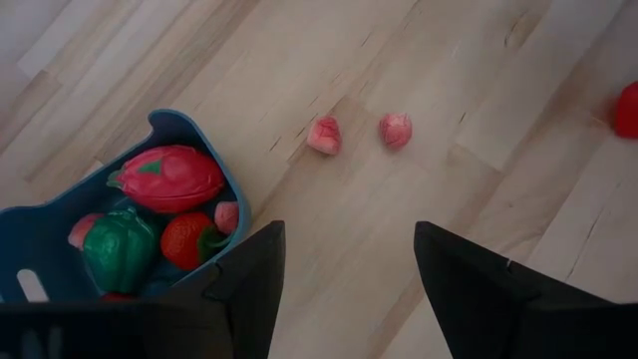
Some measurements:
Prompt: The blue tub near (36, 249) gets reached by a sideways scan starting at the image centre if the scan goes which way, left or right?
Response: left

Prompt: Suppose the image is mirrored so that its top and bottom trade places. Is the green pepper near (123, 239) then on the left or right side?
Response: left

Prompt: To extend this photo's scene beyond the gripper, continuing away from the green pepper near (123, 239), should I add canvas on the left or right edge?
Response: right

